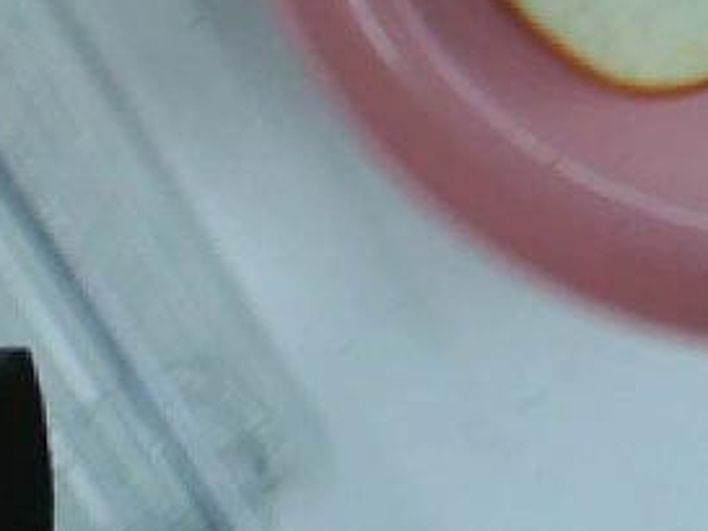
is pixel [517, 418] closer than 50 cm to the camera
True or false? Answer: true
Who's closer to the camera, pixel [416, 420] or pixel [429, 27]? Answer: pixel [429, 27]
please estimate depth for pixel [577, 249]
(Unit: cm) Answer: 23.5 cm
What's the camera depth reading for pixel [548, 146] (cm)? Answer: 23.8 cm
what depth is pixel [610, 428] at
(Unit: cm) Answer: 26.6 cm
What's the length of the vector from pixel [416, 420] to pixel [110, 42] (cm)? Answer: 9.7 cm
